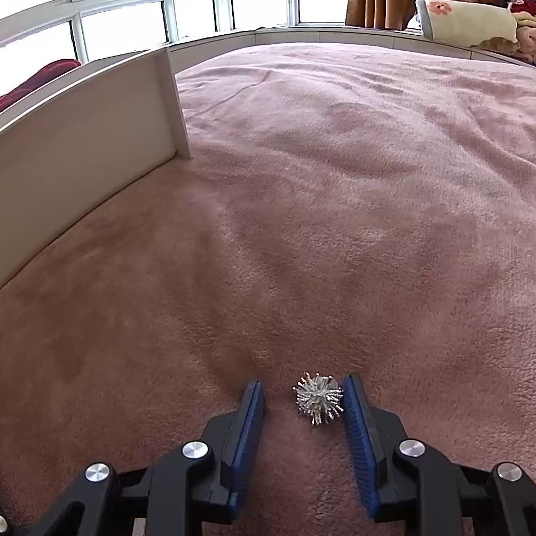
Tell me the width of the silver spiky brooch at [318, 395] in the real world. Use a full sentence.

The silver spiky brooch at [318, 395] is approximately 16 millimeters in width.

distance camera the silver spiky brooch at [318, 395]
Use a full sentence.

The distance from the camera to the silver spiky brooch at [318, 395] is 110 millimeters.

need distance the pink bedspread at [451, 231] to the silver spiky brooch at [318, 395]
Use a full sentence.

The pink bedspread at [451, 231] and the silver spiky brooch at [318, 395] are 107 millimeters apart.

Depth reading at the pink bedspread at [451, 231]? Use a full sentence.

The depth of the pink bedspread at [451, 231] is 153 millimeters.

